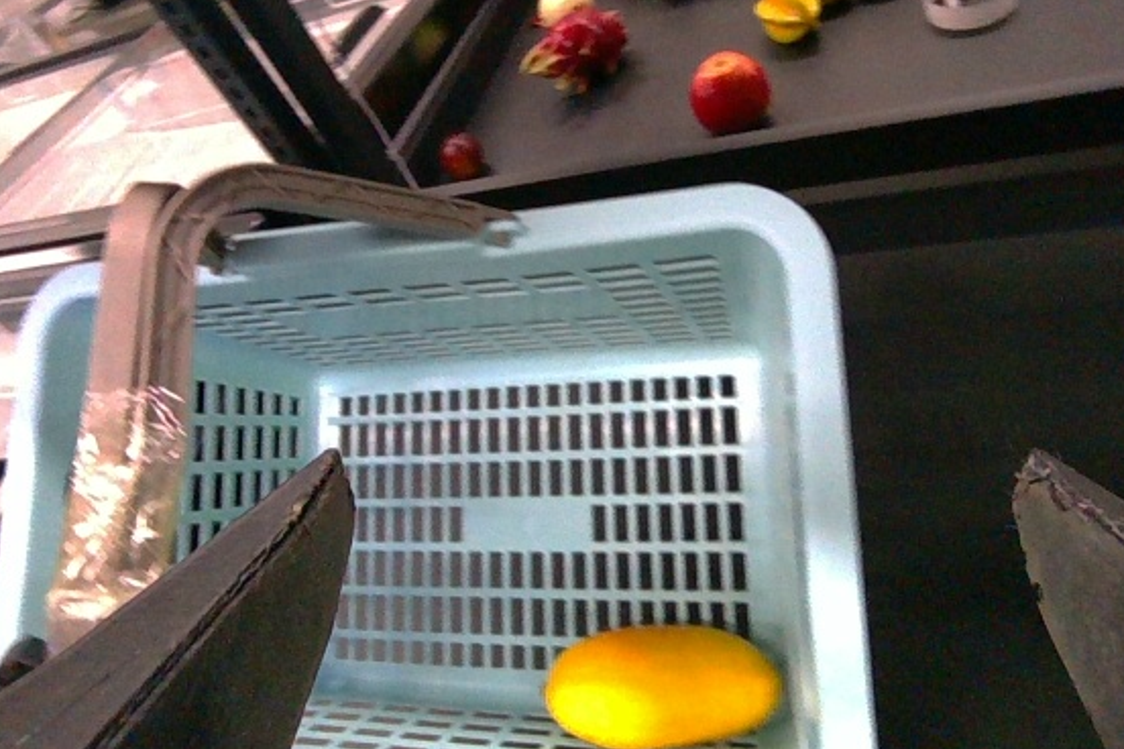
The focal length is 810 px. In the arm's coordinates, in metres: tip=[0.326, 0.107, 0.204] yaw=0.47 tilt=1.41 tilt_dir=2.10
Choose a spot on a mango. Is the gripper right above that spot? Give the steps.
Mango: at (660, 688)
Spot straight below the gripper: below the picture
Gap right in the picture ≈ -0.099 m
Gap up in the picture ≈ 0.113 m
Picture right, in the arm's axes = (cos(yaw), sin(yaw)) = (cos(0.47), sin(0.47)) = (0.892, 0.453)
Picture up, in the arm's axes = (-sin(yaw), cos(yaw)) = (-0.453, 0.892)
Move = gap right × picture right + gap up × picture up = -0.099 × (0.892, 0.453) + 0.113 × (-0.453, 0.892) = (-0.139, 0.056) m
Target = tip + move = (0.326, 0.107) + (-0.139, 0.056) = (0.187, 0.163) m
Distance to move = √((-0.139)² + 0.056²) = 0.150 m
Lined up (within 0.02 m)? 0.150 ≥ 0.02, so no
